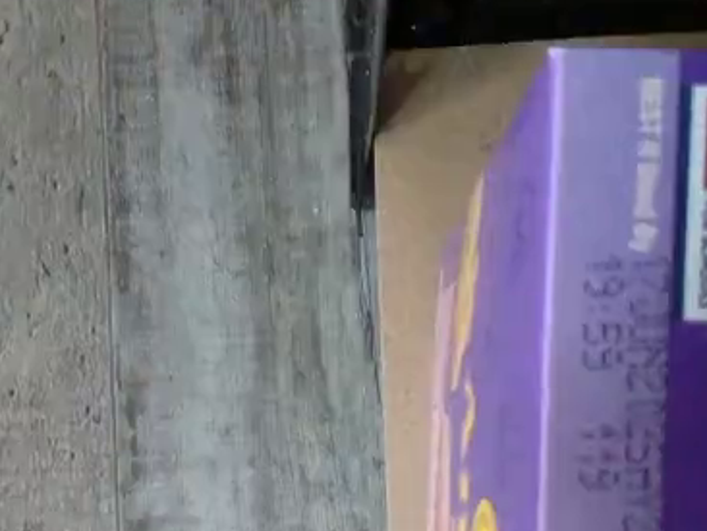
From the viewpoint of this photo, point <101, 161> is 40.2 centimeters away.
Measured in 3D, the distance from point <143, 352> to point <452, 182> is 13.0 centimeters.
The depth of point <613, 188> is 12.5 centimeters.
